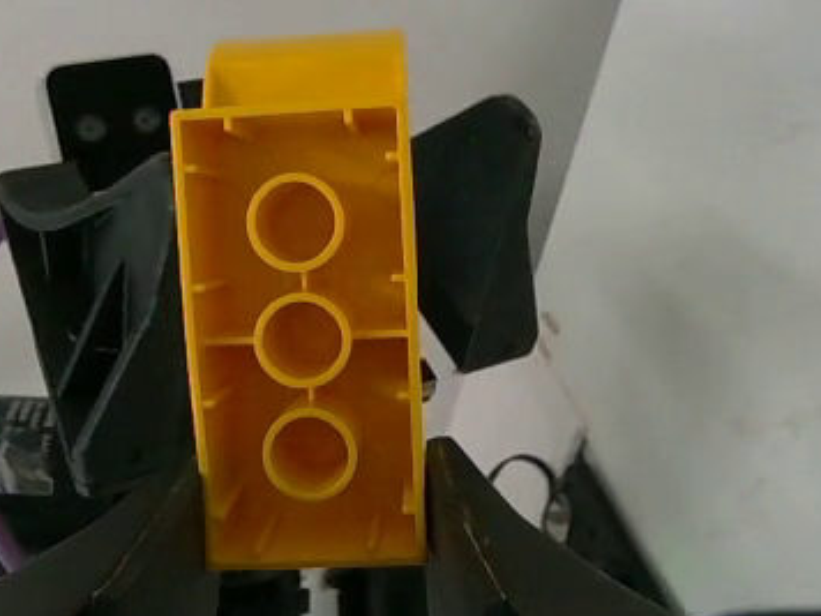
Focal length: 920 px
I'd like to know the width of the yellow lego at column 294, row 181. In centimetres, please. 3.1 cm
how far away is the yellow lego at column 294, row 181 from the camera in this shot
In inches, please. 4.8 in
